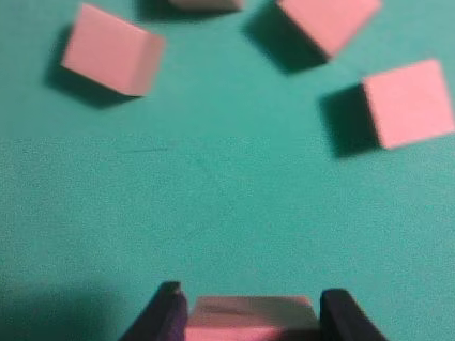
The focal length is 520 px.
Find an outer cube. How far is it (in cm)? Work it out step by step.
Location: (409, 103)
Edges: (372, 115), (447, 94)
Apparent size = √((447 − 372)² + (115 − 94)²) = 78 px
Actual size ≈ 3.2 cm
Distance = focal length × actual size ÷ apparent size = 520 × 3.2 ÷ 78 = 21.3 cm
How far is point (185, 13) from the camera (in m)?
0.251
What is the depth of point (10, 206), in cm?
27.0
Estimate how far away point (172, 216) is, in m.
0.262
